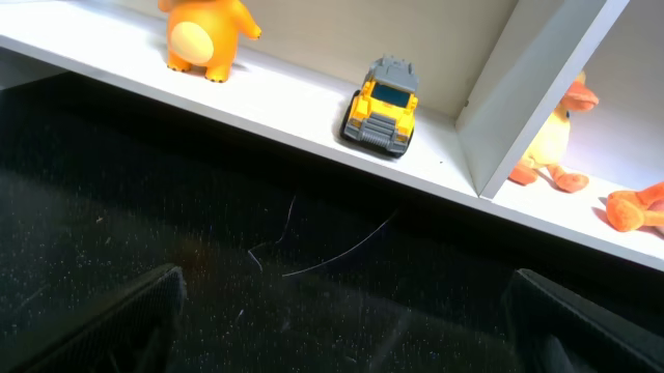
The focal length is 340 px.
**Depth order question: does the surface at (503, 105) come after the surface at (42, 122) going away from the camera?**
no

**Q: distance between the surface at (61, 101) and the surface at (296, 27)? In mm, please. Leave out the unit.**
305

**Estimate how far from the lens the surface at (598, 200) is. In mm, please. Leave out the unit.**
367

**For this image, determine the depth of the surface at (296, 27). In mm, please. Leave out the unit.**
438

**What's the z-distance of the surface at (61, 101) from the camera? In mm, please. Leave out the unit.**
409

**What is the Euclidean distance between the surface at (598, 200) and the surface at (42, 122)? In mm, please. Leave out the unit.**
618

